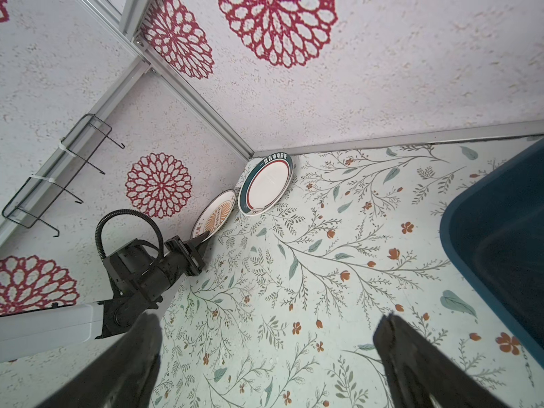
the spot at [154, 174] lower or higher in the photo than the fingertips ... higher
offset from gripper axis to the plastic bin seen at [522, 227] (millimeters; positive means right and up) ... +259, -43
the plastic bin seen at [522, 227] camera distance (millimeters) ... 235
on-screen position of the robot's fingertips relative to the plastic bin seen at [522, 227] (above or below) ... below
